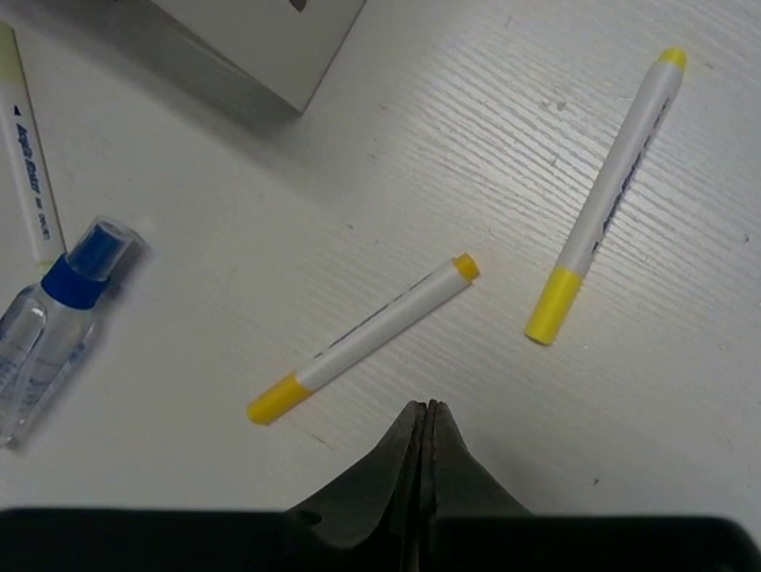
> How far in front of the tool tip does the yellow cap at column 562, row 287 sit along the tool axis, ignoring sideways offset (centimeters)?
That'd be 8.3 centimeters.
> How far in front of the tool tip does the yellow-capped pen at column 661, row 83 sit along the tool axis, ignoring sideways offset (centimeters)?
That'd be 13.7 centimeters.
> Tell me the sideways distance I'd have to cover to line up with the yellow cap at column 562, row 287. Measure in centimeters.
Probably 5.0 centimeters to the right.
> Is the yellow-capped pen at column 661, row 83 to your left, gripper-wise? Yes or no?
no
